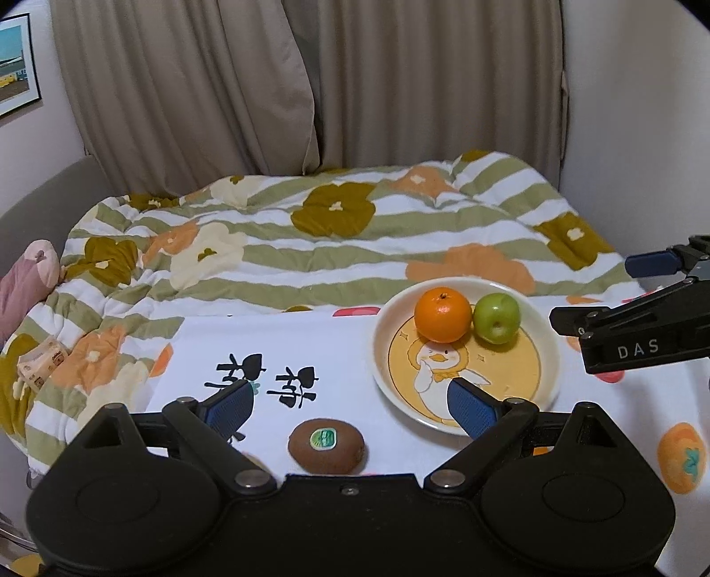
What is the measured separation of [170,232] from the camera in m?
1.035

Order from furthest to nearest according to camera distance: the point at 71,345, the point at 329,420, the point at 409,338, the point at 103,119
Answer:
the point at 103,119 > the point at 71,345 > the point at 409,338 > the point at 329,420

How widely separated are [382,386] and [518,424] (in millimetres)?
203

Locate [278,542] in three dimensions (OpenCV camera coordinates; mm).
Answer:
(-12, 39, 45)

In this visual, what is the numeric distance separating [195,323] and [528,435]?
1.458ft

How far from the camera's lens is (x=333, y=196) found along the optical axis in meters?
0.988

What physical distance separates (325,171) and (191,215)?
564 millimetres

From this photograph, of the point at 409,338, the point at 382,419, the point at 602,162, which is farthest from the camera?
the point at 602,162

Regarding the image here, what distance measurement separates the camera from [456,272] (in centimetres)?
71.8

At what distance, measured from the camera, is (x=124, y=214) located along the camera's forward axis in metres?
1.075

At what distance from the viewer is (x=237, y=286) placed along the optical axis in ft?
2.585

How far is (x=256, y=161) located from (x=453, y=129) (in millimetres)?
823

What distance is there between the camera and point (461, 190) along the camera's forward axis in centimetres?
104.8

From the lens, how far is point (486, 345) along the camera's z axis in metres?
0.336

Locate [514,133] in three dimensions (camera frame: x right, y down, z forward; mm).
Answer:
(704, -744, 1138)

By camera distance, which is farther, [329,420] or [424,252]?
[424,252]

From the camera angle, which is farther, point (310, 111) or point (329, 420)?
point (310, 111)

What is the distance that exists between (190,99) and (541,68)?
1.413 meters

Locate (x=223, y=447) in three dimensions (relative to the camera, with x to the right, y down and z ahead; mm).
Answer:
(-32, 35, 74)

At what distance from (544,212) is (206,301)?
98.9 cm

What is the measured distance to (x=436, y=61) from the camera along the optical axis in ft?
3.166

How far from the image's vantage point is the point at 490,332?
318 millimetres

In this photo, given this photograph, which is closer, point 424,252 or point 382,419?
point 382,419
